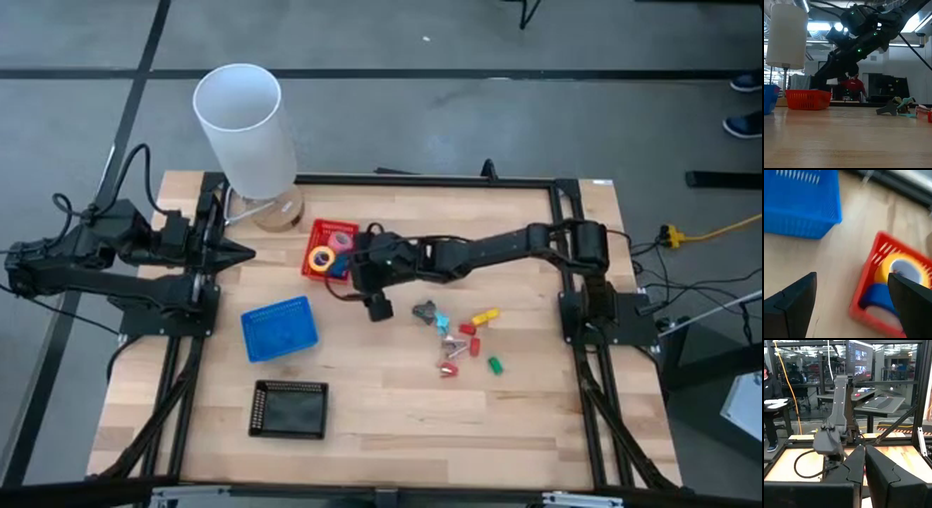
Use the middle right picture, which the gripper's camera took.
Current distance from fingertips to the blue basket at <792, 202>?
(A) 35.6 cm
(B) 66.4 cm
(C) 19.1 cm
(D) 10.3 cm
C
